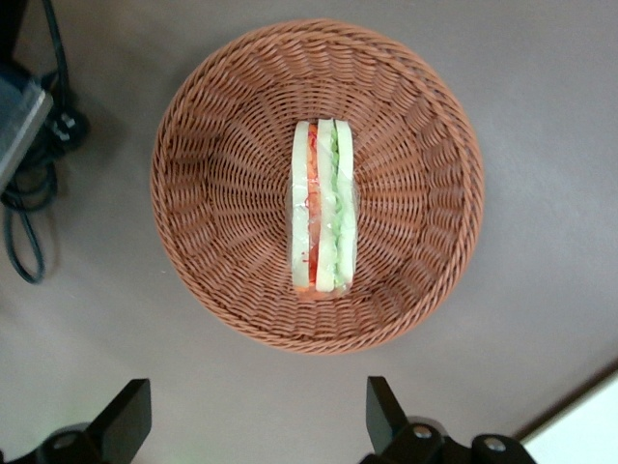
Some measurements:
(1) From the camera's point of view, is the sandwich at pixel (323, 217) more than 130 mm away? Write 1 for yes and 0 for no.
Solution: 1
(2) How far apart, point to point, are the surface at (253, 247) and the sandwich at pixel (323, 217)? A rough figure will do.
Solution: roughly 132 mm
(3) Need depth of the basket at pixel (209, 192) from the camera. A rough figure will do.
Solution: roughly 383 mm
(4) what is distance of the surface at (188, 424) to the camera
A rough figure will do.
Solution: roughly 489 mm
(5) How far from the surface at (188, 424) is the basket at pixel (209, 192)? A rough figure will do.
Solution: roughly 316 mm
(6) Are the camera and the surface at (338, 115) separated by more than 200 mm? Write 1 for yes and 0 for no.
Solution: 1
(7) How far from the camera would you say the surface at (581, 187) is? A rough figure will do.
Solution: roughly 335 mm
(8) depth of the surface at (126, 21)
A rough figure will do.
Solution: roughly 357 mm
